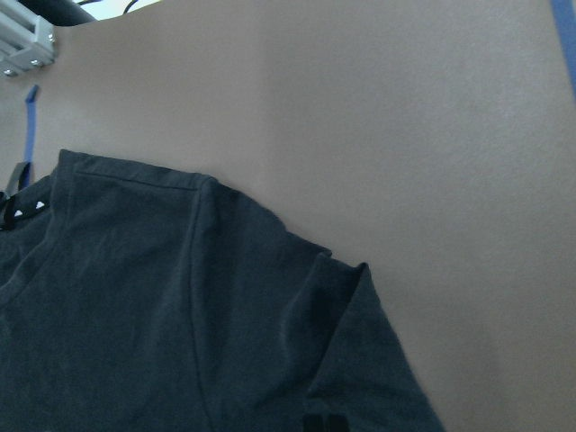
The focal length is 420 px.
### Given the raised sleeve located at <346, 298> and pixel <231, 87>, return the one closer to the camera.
raised sleeve located at <346, 298>

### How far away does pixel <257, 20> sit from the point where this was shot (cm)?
30.2

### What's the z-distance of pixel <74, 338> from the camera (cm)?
29.0

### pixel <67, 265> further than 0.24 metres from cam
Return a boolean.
true

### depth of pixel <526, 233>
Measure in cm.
21.0

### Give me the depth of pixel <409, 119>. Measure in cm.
24.6

